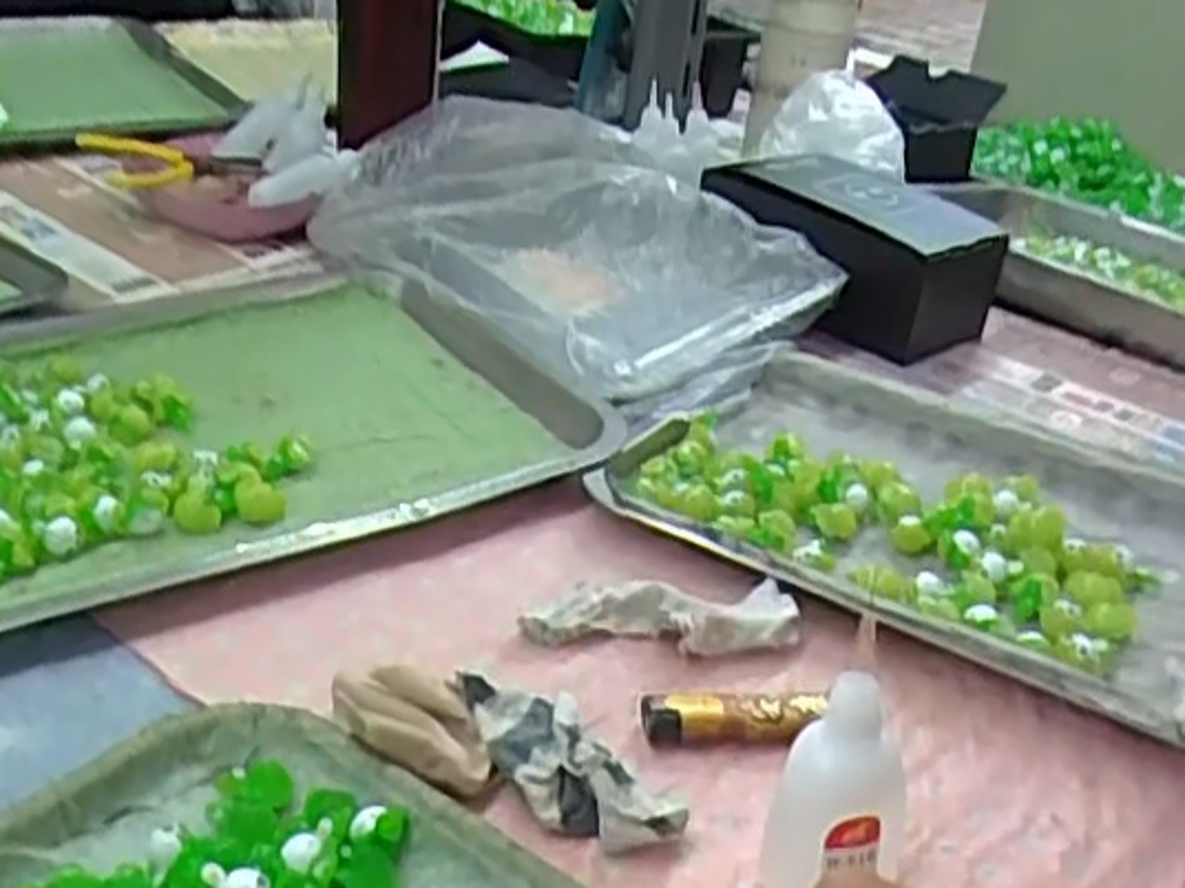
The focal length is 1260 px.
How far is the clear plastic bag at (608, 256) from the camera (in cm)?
73.1
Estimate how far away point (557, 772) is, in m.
0.415
